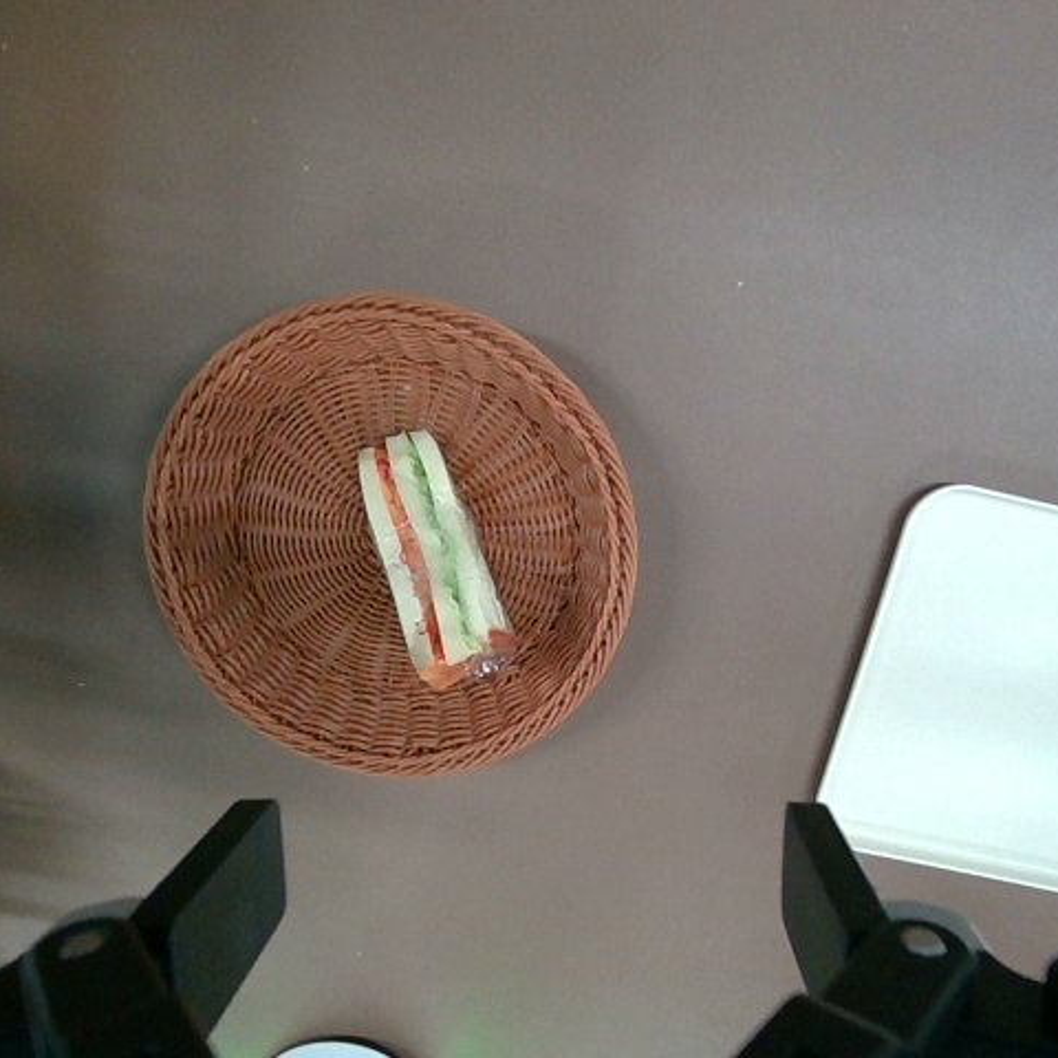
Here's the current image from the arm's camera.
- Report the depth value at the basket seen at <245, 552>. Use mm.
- 553 mm
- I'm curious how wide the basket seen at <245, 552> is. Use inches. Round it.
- 11 in
